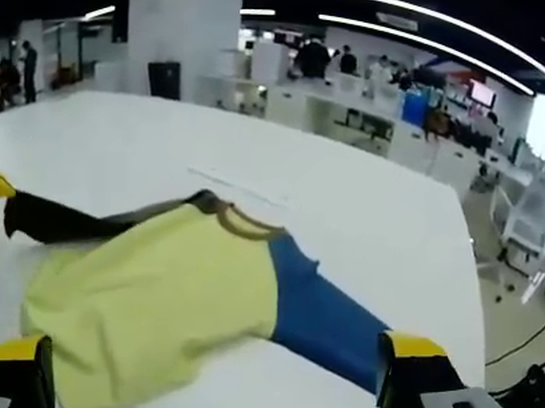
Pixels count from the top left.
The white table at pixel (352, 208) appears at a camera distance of 64.3 cm.
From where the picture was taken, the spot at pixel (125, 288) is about 33.1 cm away.
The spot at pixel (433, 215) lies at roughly 70.0 cm from the camera.
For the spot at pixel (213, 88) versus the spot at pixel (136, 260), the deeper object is the spot at pixel (213, 88).
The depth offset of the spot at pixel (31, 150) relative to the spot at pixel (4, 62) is -219.6 cm.
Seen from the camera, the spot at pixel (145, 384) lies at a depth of 22.7 cm.
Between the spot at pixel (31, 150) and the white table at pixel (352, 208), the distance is 98.4 cm.
